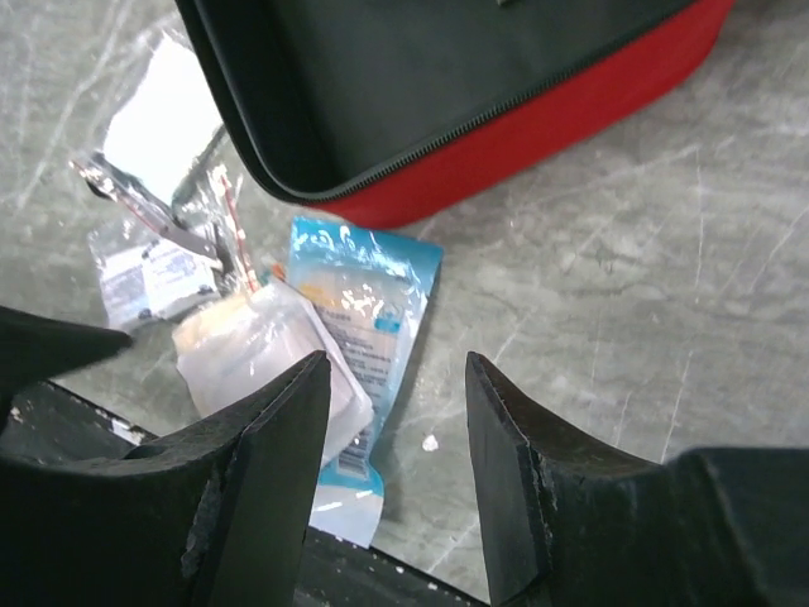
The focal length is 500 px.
range to the blue packet from gripper tips - 0.14 m
